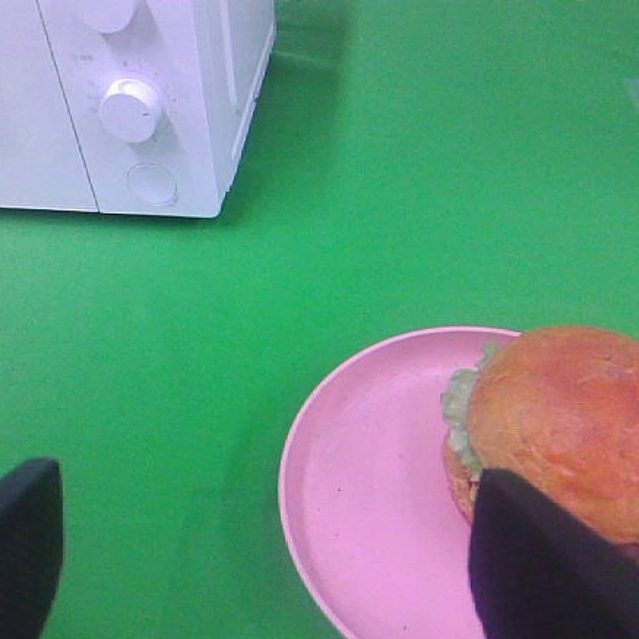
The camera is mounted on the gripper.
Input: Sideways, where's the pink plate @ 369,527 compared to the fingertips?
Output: I'd say 2.1 inches right.
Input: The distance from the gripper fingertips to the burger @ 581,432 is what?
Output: Something like 8.0 inches.
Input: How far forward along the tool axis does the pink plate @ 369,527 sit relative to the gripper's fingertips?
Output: It's 8.3 inches.
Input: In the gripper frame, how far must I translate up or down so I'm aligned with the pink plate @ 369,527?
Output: You need 6.2 inches down.
